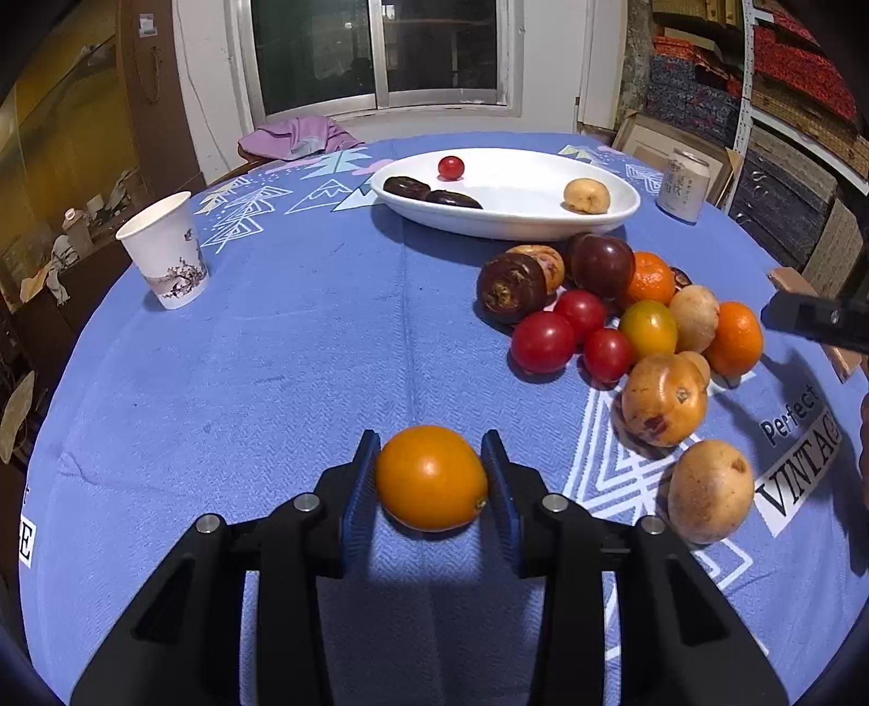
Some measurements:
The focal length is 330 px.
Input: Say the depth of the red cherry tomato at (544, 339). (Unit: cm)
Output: 15.0 centimetres
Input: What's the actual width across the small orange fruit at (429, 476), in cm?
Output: 3.4 centimetres
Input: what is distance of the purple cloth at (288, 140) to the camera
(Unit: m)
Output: 0.847 metres
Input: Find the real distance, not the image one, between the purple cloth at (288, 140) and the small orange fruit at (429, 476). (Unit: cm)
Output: 115.1 centimetres
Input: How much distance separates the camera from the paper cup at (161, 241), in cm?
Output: 18.0 centimetres
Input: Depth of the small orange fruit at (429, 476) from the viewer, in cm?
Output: 9.6 centimetres
